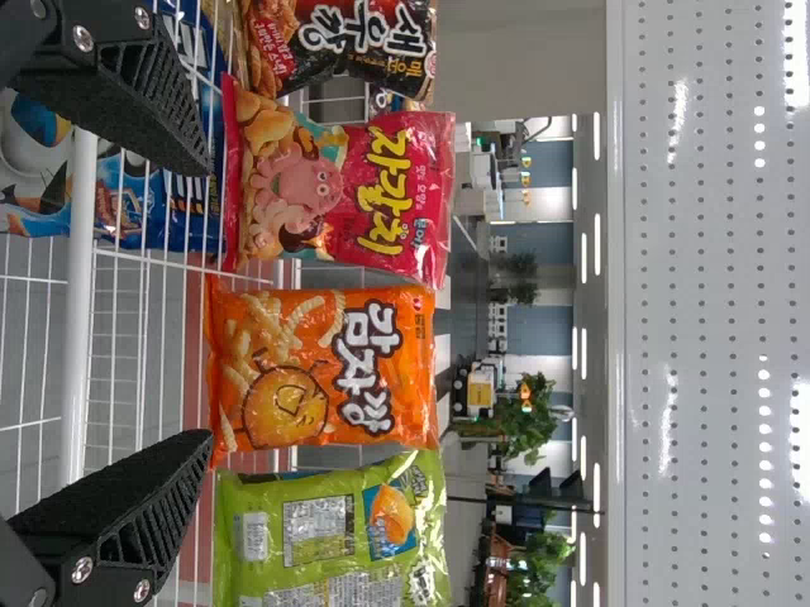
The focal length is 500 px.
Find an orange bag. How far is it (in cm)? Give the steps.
Pixel: (323, 368)
Edge pixels: (209, 370), (433, 363)
Size in the image = √((433 - 209)² + (370 - 363)²) = 224 px
Physical size ≈ 20.6 cm
Distance from the camera = focal length × physical size / size in the image = 500 × 20.6 / 224 = 46.0 cm
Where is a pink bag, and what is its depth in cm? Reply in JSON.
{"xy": [342, 196], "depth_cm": 44.5}
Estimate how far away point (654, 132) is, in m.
0.462
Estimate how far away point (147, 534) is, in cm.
12.0
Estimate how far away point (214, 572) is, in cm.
43.1
